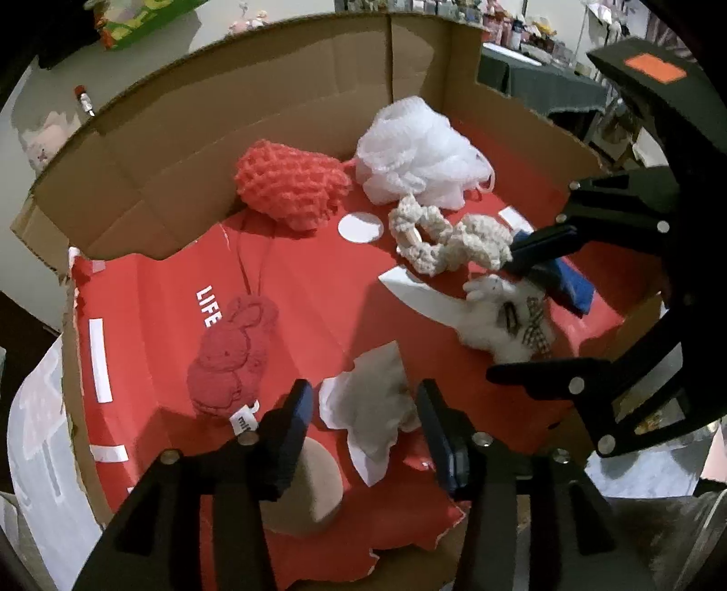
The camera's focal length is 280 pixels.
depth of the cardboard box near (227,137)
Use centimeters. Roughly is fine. 15
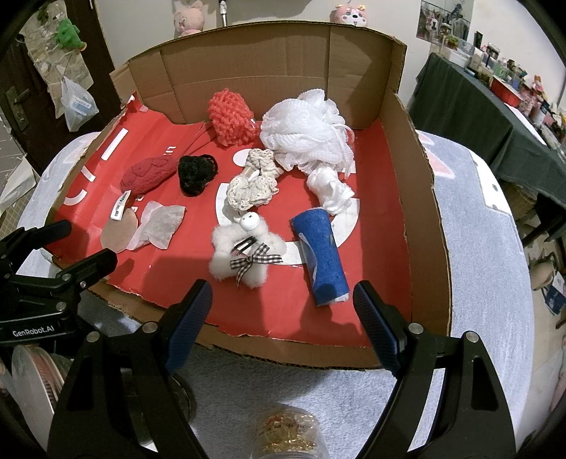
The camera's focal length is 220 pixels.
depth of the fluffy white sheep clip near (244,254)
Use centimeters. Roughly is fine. 16
